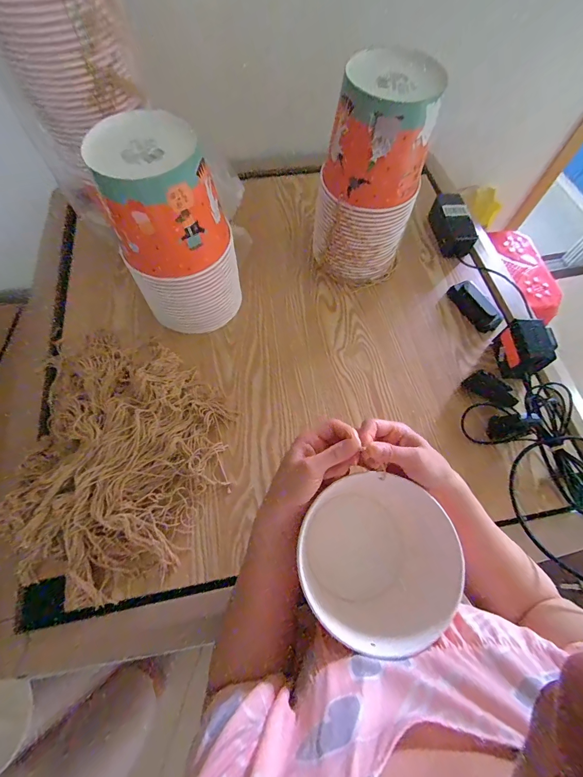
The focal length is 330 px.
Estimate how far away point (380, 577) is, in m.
0.316
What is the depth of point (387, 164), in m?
0.459
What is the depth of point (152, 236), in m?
0.420
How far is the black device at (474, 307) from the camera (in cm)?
61.1
